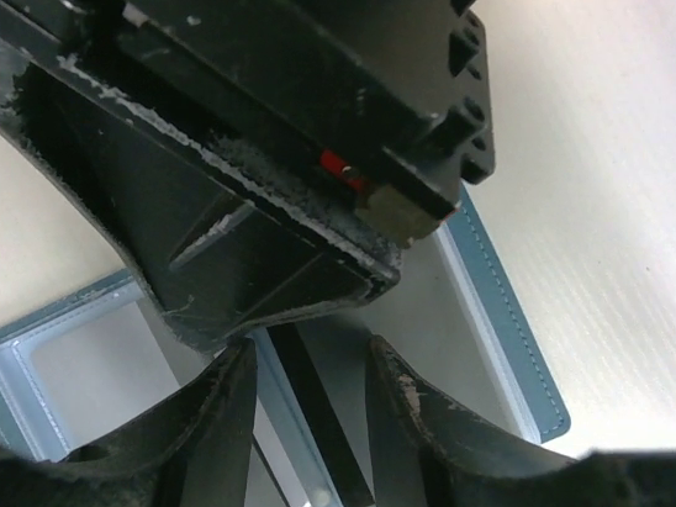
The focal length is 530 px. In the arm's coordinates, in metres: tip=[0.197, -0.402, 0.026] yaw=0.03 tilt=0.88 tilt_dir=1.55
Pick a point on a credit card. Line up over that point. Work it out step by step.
Credit card: at (323, 420)
Going straight down, the gripper lands at: (308, 348)
Gap right in the image ≈ 0.004 m
Gap up in the image ≈ -0.021 m
Image right, in the arm's axes = (cos(yaw), sin(yaw)) = (cos(0.03), sin(0.03)) = (1.000, 0.030)
Image up, in the arm's axes = (-sin(yaw), cos(yaw)) = (-0.030, 1.000)
Move = gap right × image right + gap up × image up = 0.004 × (1.000, 0.030) + (-0.021) × (-0.030, 1.000) = (0.005, -0.021) m
Goal = tip + move = (0.197, -0.402) + (0.005, -0.021) = (0.202, -0.423) m
Distance to move = √(0.005² + (-0.021)²) = 0.022 m
Already lined up (within 0.02 m)? 0.022 ≥ 0.02, so no
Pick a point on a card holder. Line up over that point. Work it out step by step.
Card holder: at (511, 344)
Going straight down, the gripper lands at: (308, 348)
Gap right in the image ≈ 0.060 m
Gap up in the image ≈ -0.001 m
Image right, in the arm's axes = (cos(yaw), sin(yaw)) = (cos(0.03), sin(0.03)) = (1.000, 0.030)
Image up, in the arm's axes = (-sin(yaw), cos(yaw)) = (-0.030, 1.000)
Move = gap right × image right + gap up × image up = 0.060 × (1.000, 0.030) + (-0.001) × (-0.030, 1.000) = (0.060, 0.001) m
Goal = tip + move = (0.197, -0.402) + (0.060, 0.001) = (0.257, -0.401) m
Distance to move = √(0.060² + 0.001²) = 0.060 m
Already lined up (within 0.02 m)? 0.060 ≥ 0.02, so no
